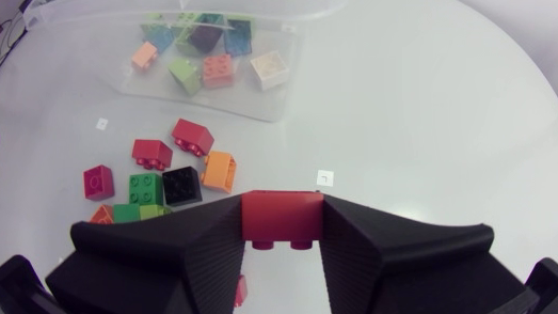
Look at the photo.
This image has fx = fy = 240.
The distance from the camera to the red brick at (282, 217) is 3 inches.
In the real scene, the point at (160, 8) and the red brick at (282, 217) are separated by 4 inches, point to point.
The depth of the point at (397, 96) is 10 inches.
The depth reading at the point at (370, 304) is 2 inches.
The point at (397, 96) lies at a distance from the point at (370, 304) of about 11 inches.
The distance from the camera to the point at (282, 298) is 8 inches.
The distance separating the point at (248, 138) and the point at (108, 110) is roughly 8 inches.
